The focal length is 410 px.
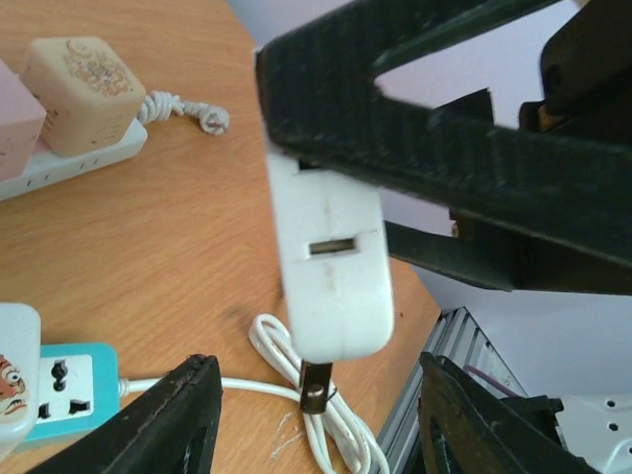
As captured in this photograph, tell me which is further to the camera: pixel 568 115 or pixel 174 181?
pixel 174 181

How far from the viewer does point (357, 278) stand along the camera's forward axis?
6.1cm

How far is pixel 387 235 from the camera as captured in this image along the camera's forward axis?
0.125m

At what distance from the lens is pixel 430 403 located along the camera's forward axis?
0.094 meters

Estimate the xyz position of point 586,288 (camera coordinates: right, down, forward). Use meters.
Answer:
(0.067, 0.013, 0.100)

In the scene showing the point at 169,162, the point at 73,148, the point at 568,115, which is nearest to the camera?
the point at 568,115

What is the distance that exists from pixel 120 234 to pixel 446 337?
48.3 cm

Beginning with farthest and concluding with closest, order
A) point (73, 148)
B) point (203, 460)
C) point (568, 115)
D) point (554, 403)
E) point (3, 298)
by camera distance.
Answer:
1. point (554, 403)
2. point (73, 148)
3. point (3, 298)
4. point (568, 115)
5. point (203, 460)

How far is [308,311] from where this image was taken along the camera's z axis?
0.062 meters

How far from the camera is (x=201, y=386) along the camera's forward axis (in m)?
0.088

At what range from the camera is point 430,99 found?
0.605 metres

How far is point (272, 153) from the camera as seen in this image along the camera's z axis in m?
0.058

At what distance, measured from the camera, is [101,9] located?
0.441 metres

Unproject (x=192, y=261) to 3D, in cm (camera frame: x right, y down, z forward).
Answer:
(-10.9, 2.2, 36.1)

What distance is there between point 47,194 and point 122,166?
72 mm

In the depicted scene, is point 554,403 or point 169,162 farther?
point 169,162

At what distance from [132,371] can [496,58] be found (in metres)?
0.568

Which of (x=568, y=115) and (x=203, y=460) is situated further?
(x=568, y=115)

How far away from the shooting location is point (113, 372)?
24.4 cm

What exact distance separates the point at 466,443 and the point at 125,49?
493 mm

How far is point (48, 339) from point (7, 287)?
4.1cm

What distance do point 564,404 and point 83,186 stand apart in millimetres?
433

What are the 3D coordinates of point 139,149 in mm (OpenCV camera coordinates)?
(-158, -78, 365)
